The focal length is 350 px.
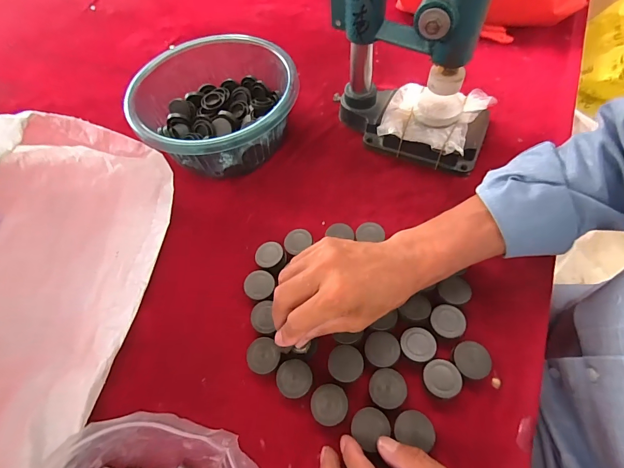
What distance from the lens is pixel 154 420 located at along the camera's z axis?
275mm

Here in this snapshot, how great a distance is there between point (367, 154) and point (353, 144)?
1.09 inches

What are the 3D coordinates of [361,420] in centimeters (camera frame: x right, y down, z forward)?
(4.2, 16.0, 29.8)

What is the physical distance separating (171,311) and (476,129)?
1.395 feet

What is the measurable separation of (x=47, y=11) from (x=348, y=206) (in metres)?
0.847

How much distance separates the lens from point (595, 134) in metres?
0.293

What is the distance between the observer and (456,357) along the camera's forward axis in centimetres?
31.9

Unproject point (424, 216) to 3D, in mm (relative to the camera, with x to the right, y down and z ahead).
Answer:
(135, -21, 417)

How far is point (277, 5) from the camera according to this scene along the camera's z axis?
0.698 meters

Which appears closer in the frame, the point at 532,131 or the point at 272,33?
the point at 532,131

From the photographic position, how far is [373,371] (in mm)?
318

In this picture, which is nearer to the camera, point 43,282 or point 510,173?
point 510,173

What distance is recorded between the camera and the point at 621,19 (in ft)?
3.066

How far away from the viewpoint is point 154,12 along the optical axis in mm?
715

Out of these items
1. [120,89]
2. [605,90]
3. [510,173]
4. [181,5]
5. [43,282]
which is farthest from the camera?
[605,90]

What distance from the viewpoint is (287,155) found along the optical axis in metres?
0.484

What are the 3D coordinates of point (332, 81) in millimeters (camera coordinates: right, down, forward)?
(33, -247, 561)

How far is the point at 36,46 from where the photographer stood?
0.668 meters

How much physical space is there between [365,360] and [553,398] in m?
0.220

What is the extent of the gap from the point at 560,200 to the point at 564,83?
13.16 inches

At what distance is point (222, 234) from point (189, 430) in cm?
21.1

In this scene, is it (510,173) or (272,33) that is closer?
(510,173)

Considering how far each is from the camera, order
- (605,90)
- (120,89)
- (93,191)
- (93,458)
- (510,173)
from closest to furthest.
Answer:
(93,458) → (510,173) → (93,191) → (120,89) → (605,90)
